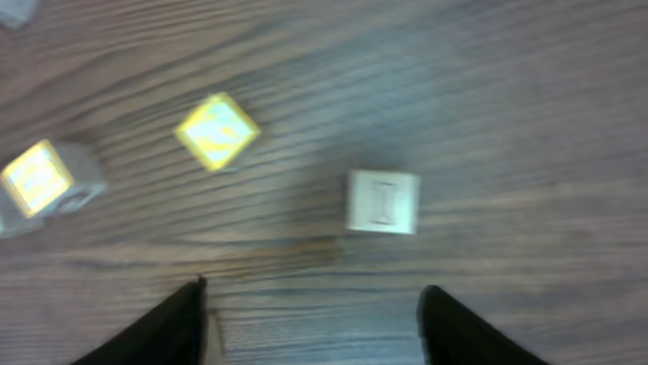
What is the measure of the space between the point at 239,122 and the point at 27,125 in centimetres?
15.3

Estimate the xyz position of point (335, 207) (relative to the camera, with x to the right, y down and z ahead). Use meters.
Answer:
(0.008, 0.015, 0.191)

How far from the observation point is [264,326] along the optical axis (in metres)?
0.20

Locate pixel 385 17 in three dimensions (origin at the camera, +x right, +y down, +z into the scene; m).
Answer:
(0.036, -0.092, 0.184)

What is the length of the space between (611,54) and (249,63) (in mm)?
198

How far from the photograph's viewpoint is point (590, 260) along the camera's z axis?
0.584 ft

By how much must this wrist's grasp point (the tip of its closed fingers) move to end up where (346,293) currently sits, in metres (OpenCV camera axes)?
(0.015, 0.031, 0.097)

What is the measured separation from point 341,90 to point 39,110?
191 mm

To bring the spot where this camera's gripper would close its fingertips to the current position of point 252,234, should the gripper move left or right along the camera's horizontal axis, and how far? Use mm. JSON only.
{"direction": "left", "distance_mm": 41}

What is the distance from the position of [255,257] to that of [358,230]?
63 millimetres

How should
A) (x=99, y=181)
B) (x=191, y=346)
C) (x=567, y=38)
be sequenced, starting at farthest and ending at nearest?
(x=99, y=181), (x=567, y=38), (x=191, y=346)

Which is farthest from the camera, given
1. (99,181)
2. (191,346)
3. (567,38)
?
(99,181)

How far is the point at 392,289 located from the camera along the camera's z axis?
18.9cm

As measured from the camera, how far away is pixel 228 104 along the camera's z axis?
16.3 centimetres

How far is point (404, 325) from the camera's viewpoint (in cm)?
18.9

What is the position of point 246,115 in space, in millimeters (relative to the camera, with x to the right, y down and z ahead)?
(-44, -39, 194)

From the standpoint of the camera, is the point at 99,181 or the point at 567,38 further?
the point at 99,181

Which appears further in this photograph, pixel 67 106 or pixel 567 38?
pixel 67 106

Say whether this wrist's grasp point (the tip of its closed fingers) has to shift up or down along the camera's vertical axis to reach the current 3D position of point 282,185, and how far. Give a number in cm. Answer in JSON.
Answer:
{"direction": "up", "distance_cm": 3.3}

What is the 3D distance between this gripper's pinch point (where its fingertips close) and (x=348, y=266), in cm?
9.9

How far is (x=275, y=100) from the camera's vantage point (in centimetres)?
19.2

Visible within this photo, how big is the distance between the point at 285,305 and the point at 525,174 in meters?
0.16

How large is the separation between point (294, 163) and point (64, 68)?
0.519 ft

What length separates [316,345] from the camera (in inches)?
7.67

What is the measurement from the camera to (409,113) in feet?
0.61

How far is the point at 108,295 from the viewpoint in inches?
8.13
